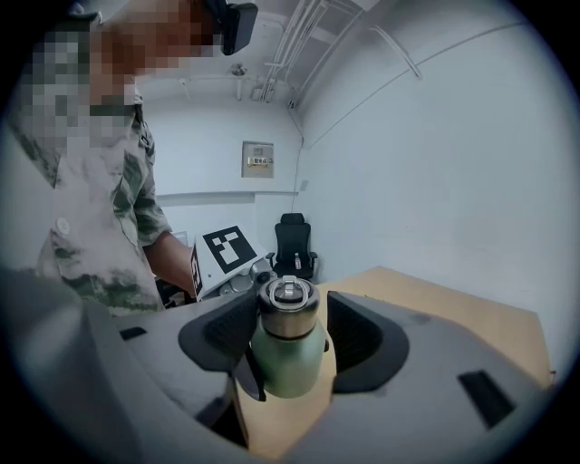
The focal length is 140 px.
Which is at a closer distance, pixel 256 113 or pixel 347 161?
pixel 347 161

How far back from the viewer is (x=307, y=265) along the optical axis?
1851 millimetres

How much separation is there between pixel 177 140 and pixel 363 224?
104.82 inches

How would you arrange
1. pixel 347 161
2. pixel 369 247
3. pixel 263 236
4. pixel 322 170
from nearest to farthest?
pixel 369 247 → pixel 347 161 → pixel 322 170 → pixel 263 236

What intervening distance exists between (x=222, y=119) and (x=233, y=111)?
228mm

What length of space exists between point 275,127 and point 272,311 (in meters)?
2.527

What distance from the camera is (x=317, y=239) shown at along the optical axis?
1871 millimetres

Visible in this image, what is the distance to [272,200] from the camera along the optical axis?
2.080m

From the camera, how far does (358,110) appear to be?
38.56 inches

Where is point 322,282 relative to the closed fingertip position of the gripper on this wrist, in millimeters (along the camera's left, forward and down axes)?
(-441, 1695, 697)

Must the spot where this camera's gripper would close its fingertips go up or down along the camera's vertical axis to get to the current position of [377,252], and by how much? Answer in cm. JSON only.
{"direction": "down", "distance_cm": 14.2}

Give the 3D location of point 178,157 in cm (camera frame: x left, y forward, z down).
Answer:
(163.1, 151.8, -102.9)

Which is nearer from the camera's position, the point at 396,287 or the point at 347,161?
the point at 396,287

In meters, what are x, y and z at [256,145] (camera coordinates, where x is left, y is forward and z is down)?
(0.538, 1.899, -1.282)

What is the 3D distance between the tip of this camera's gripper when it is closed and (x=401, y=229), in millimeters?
1030

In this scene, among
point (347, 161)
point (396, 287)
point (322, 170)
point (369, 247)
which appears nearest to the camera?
point (396, 287)

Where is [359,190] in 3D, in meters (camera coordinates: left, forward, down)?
(-0.621, 1.145, -0.341)

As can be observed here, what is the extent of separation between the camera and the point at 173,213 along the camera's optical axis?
1.661m

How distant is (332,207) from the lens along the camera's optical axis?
154.4cm

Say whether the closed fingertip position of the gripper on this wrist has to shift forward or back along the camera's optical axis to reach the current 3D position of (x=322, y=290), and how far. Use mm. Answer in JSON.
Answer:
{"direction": "forward", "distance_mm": 547}

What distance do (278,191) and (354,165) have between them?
1.212m

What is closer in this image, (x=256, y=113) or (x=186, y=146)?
(x=186, y=146)

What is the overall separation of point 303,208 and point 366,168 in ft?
4.076

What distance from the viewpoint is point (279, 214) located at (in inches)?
84.18

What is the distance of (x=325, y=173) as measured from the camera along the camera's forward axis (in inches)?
63.03

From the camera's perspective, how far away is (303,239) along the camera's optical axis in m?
2.015

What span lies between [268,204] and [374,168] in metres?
1.513
